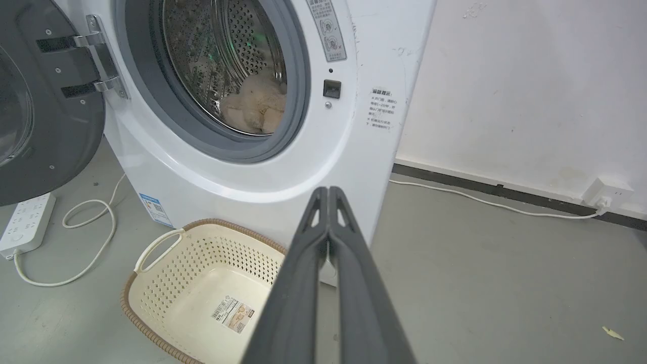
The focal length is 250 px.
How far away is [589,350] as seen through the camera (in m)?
0.533

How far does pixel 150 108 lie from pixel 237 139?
169 millimetres

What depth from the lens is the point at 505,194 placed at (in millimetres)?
829

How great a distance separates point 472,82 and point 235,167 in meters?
0.677

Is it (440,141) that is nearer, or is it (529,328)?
(529,328)

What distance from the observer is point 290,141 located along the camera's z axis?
415mm

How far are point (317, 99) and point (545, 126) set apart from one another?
2.376ft

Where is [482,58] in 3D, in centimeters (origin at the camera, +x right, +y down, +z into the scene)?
(42.6, -37.2, 64.7)

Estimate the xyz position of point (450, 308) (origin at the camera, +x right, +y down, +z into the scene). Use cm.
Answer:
(31.9, 27.3, 61.2)

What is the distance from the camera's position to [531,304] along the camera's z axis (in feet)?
2.016

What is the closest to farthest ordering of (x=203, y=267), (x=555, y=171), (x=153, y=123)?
(x=153, y=123), (x=203, y=267), (x=555, y=171)

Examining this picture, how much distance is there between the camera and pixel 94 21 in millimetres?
396

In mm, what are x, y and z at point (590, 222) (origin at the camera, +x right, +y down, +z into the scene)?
(913, 81, 807)

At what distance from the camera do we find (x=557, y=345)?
1.782 feet

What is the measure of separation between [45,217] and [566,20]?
5.049ft

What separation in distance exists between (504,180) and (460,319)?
1.622ft

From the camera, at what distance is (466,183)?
2.820 feet

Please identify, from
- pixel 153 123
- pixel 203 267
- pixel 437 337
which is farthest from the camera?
pixel 203 267

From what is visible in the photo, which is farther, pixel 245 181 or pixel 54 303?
pixel 54 303

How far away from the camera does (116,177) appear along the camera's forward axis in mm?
945

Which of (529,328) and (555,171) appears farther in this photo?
(555,171)

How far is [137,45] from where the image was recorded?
41.9cm

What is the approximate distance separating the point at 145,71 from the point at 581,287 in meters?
1.145
